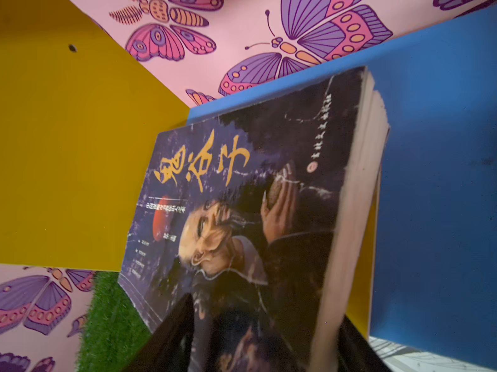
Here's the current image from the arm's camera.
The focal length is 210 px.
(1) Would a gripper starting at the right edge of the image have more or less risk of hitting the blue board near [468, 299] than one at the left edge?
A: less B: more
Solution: B
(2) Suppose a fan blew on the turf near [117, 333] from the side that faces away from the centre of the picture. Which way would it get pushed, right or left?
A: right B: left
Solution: A
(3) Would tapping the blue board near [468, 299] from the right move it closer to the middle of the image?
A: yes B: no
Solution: A
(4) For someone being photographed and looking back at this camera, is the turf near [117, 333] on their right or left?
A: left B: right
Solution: B
